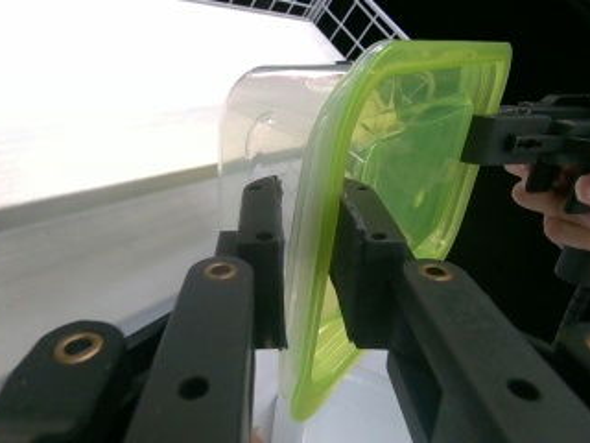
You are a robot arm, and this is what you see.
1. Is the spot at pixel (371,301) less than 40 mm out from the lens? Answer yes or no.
No.
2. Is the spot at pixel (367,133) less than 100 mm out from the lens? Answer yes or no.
No.
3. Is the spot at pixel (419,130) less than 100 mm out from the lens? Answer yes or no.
No.
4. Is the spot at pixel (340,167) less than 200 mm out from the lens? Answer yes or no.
Yes.
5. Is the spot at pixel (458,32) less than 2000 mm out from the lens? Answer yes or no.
Yes.
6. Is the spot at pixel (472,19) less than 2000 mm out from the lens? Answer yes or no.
Yes.
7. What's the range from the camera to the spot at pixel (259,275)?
84 mm.
